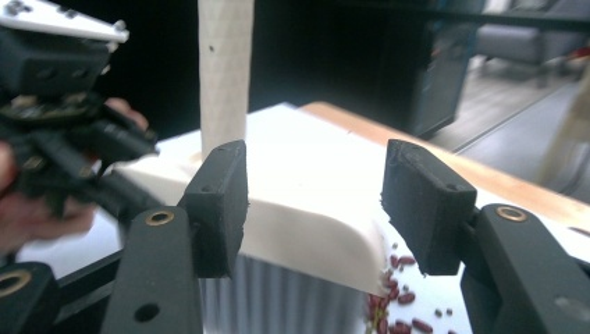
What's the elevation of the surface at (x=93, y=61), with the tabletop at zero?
Roughly 19.1 centimetres

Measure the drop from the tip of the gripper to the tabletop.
Roughly 17.6 centimetres

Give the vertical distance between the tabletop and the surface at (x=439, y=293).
Roughly 0.0 centimetres

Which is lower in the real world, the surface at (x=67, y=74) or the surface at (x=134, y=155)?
The surface at (x=134, y=155)

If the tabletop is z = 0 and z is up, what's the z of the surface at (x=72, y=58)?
Roughly 19.5 centimetres

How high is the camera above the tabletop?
Roughly 23.9 centimetres

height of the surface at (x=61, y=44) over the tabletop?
Roughly 20.2 centimetres

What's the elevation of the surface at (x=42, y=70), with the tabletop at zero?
Roughly 19.1 centimetres

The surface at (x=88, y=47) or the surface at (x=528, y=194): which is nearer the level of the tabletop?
The surface at (x=528, y=194)

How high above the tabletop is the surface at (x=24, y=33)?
Roughly 21.0 centimetres

